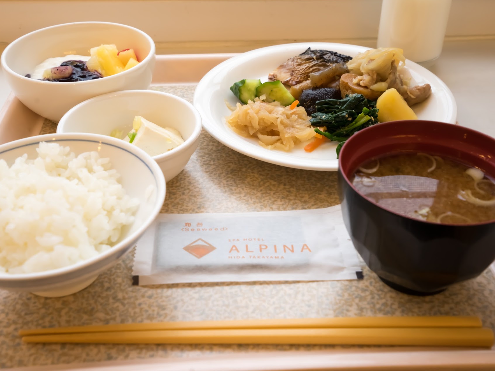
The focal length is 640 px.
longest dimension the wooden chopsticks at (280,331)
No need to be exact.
roughly 24cm

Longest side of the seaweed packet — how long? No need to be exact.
roughly 13cm

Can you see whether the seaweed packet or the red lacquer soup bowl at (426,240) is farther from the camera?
the seaweed packet

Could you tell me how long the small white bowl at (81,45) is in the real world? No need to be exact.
roughly 11cm

